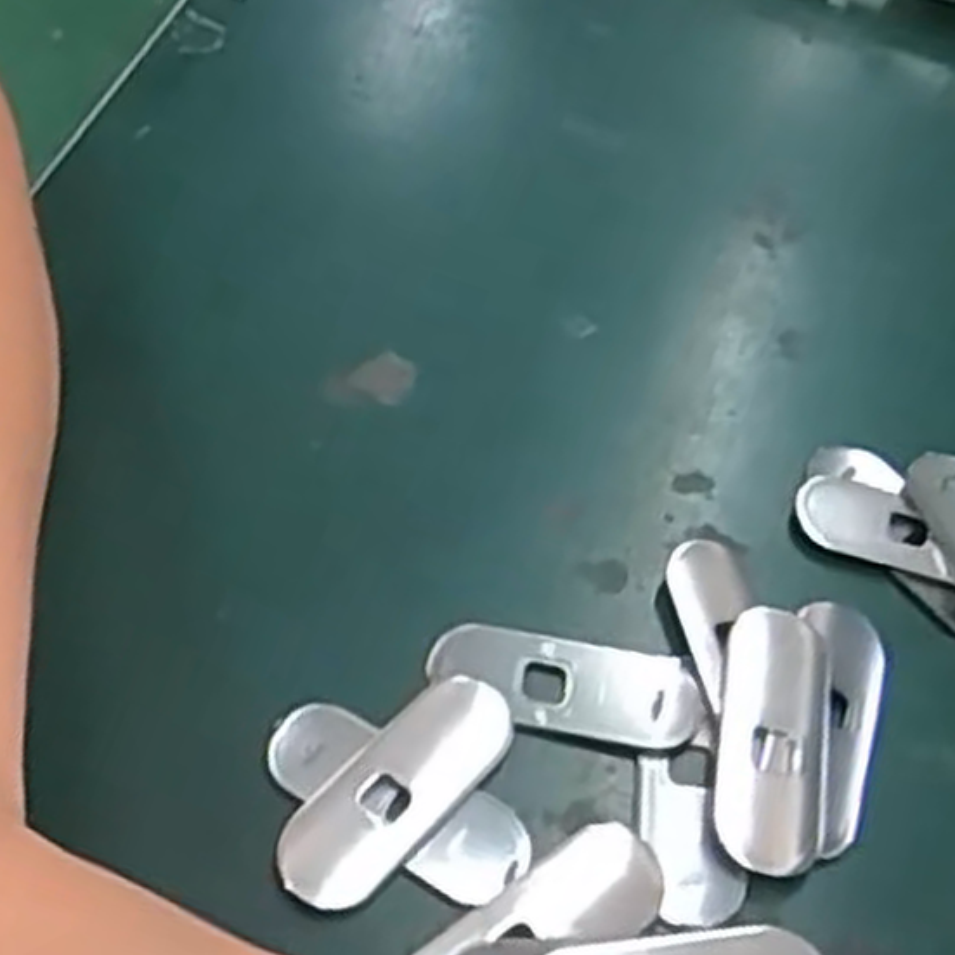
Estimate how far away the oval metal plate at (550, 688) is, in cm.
24.8
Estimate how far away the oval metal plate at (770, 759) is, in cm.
24.0
